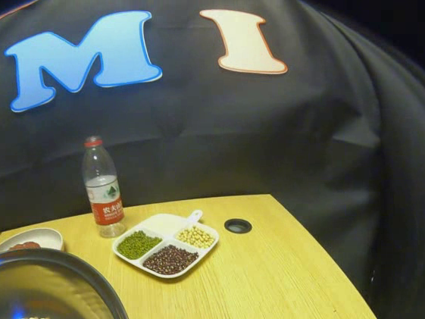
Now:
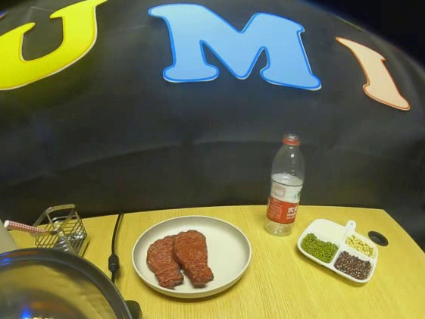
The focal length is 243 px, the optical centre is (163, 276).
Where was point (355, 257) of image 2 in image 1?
[181, 250]
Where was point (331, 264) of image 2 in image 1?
[138, 261]
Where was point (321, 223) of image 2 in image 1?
[158, 219]
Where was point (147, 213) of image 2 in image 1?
[15, 230]
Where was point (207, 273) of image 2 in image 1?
hidden
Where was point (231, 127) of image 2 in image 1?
[68, 141]
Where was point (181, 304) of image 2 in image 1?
hidden
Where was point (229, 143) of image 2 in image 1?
[68, 156]
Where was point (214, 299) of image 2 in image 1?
hidden
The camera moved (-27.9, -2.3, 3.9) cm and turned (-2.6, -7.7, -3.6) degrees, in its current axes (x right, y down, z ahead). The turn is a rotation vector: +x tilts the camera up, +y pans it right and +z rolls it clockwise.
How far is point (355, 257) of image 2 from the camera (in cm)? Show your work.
In image 1: (181, 250)
Lens distortion: too large to triangulate
Estimated depth ≈ 36.1 cm
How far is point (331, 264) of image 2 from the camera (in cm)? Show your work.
In image 1: (138, 261)
Lens distortion: too large to triangulate
Estimated depth ≈ 35.4 cm
